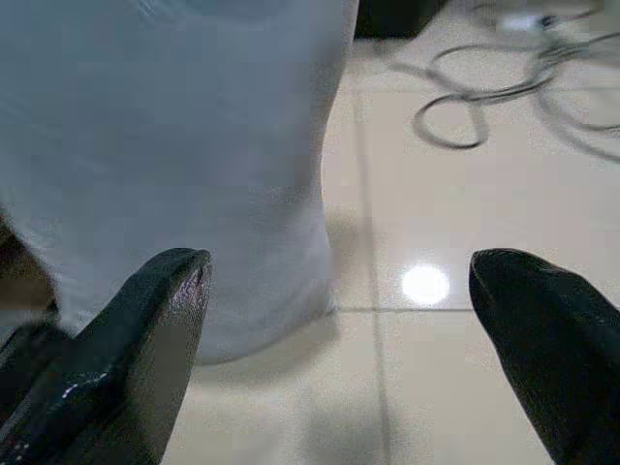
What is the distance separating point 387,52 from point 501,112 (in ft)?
1.018

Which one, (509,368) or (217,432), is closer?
(509,368)

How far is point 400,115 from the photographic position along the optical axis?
0.822 meters

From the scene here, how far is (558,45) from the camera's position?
93.5cm

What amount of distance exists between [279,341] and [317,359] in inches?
2.34

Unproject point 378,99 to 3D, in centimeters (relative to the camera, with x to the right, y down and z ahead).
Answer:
(15.0, -28.3, 85.3)

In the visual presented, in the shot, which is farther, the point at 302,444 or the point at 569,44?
the point at 569,44

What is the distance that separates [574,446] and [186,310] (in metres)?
0.076

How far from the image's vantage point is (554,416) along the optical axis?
72 mm

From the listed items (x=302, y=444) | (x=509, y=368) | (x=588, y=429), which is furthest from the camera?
(x=302, y=444)

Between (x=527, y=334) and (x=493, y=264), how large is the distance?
0.063 ft

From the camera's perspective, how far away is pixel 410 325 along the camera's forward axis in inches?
22.49

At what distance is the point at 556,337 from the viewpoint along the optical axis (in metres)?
0.070

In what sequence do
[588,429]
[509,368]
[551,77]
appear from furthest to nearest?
[551,77]
[509,368]
[588,429]

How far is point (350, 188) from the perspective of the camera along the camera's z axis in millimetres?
724

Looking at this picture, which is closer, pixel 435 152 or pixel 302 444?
pixel 302 444

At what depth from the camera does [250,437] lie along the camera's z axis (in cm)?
49.3

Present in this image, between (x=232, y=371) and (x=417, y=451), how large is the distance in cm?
25.6

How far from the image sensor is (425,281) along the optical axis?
0.612 meters

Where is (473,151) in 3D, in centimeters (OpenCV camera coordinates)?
(31.8, -15.2, 76.1)

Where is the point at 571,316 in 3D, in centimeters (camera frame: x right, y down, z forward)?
(4.5, 1.5, 6.7)

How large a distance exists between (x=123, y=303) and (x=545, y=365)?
77mm

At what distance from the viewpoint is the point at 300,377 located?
53.4cm
